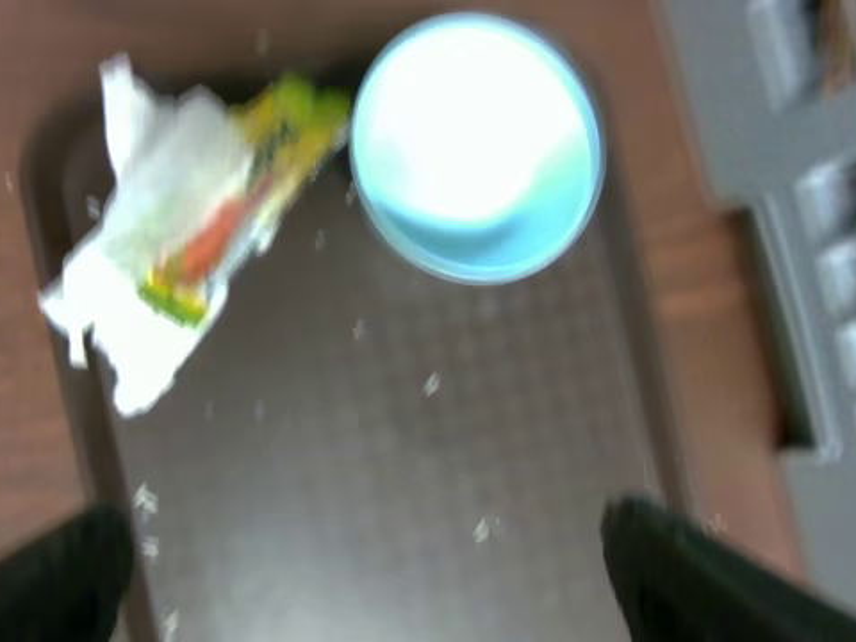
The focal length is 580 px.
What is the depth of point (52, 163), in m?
0.272
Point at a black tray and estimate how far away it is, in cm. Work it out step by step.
Pixel: (380, 514)
Opposite edges: (65, 397), (664, 397)
Span in the image = 664 - 65 = 599 px
True span ≈ 31.7 cm
Depth = focal length · true span / span in the image = 580 · 31.7 / 599 = 30.7 cm
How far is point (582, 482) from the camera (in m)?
0.315
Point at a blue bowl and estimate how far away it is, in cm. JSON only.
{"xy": [475, 127], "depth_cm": 30.2}
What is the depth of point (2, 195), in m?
0.270
